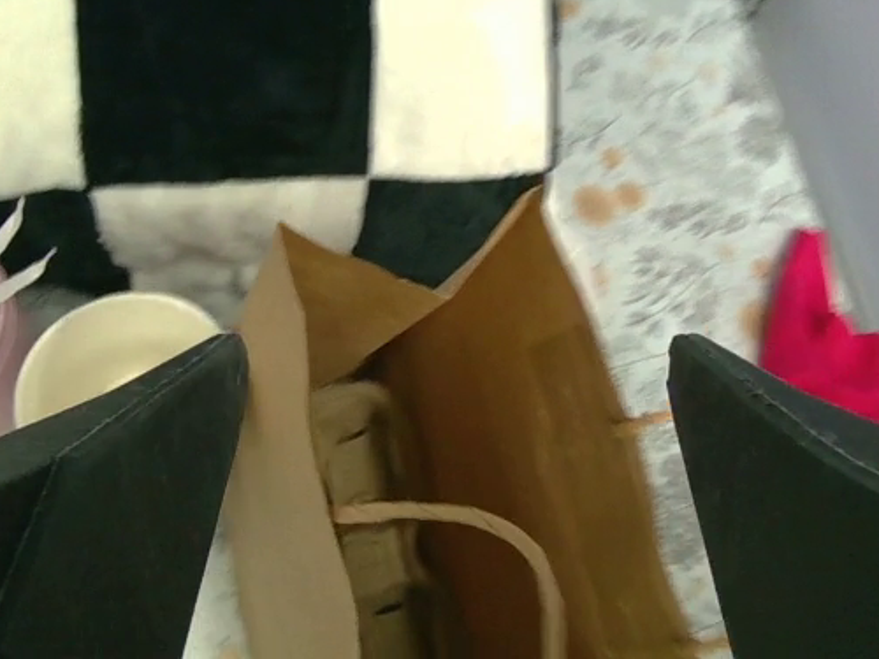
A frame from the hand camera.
**Determine the left-right offset of the takeout coffee from the fingertips. A rough figure will do.**
Left 151 mm.

**How far would my fingertips travel in a straight line to get to the bag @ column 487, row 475? A rough figure will do.**
About 233 mm.

**How much more must the gripper move forward for its fingers to be level with the takeout coffee? A rough figure will do.**
About 102 mm.

